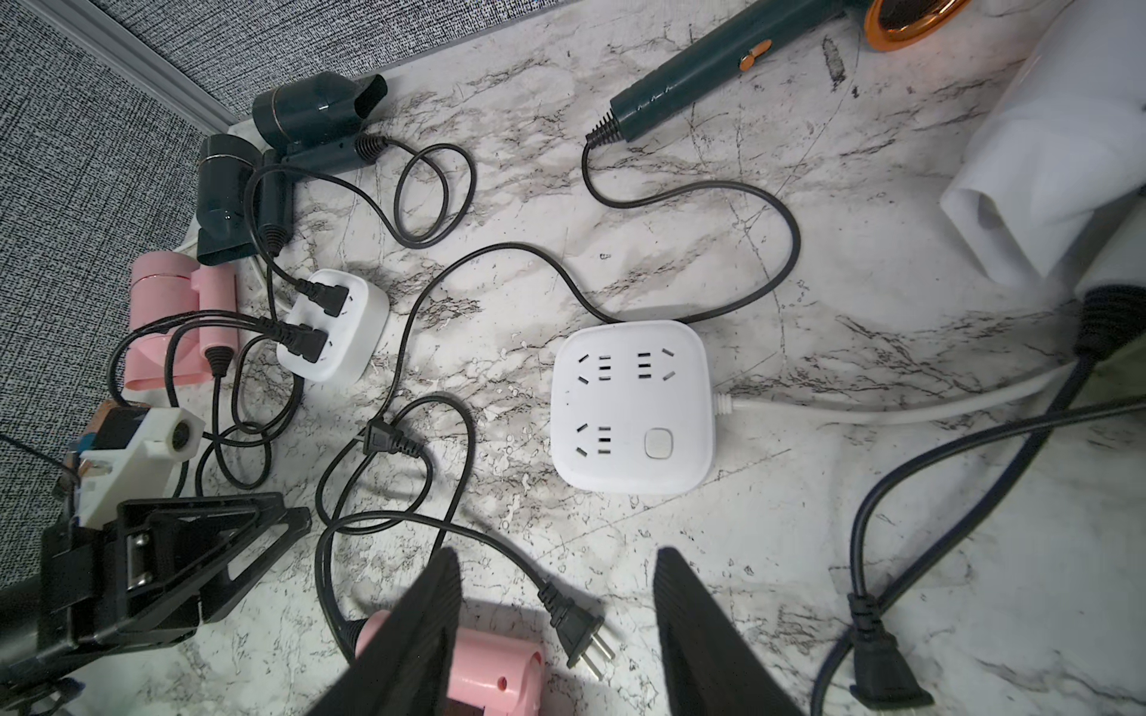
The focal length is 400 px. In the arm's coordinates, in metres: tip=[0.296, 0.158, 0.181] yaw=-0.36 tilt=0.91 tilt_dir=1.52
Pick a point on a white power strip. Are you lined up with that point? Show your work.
White power strip: at (632, 407)
Where the gripper would land, going straight down: (665, 544)
Offset right in the picture ≈ -0.009 m
Offset up in the picture ≈ 0.072 m
Picture right, in the arm's axes = (cos(yaw), sin(yaw)) = (cos(-0.36), sin(-0.36)) = (0.936, -0.352)
Picture up, in the arm's axes = (-sin(yaw), cos(yaw)) = (0.352, 0.936)
Move = offset right × picture right + offset up × picture up = -0.009 × (0.936, -0.352) + 0.072 × (0.352, 0.936) = (0.017, 0.071) m
Goal = tip + move = (0.296, 0.158) + (0.017, 0.071) = (0.313, 0.229) m
Distance to move = √(0.017² + 0.071²) = 0.073 m
Lined up (within 0.02 m)? 0.073 ≥ 0.02, so no
